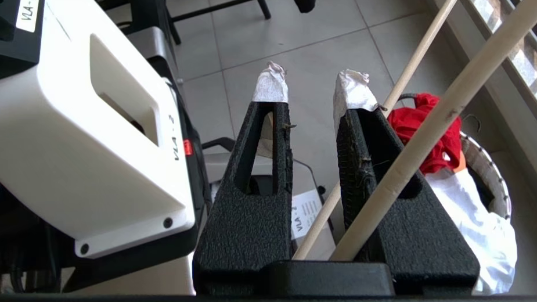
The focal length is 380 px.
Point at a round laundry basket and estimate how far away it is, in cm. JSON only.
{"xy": [479, 161], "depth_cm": 87.2}
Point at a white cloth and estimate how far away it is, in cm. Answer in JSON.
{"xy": [487, 231], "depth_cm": 75.8}
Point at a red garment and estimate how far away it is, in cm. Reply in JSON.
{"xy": [405, 118], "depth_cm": 85.2}
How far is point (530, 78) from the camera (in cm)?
97.7
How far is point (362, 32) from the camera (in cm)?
148.6
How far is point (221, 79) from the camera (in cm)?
151.9
